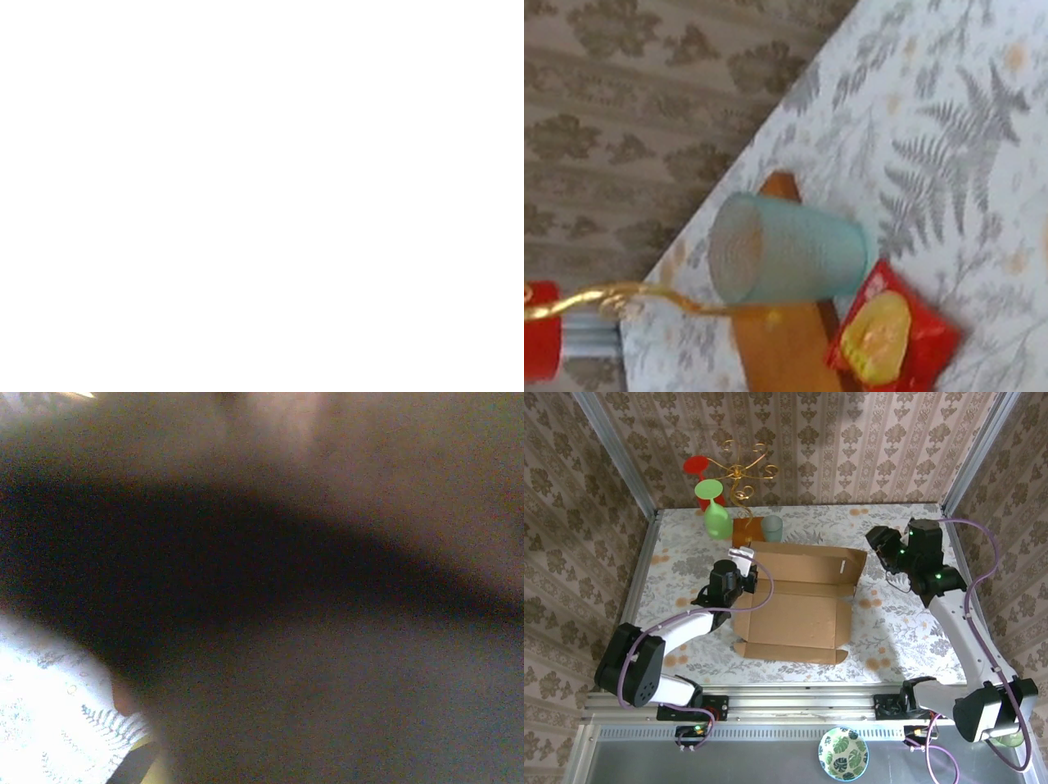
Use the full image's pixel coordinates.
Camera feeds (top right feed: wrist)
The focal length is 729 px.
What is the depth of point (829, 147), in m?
0.580
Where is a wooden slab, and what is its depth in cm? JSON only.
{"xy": [794, 387], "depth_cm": 55.9}
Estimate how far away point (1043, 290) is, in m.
0.399
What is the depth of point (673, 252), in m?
0.813
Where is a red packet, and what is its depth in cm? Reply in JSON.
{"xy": [890, 344], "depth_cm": 45.9}
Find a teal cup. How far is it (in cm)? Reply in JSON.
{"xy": [789, 253], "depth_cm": 47.0}
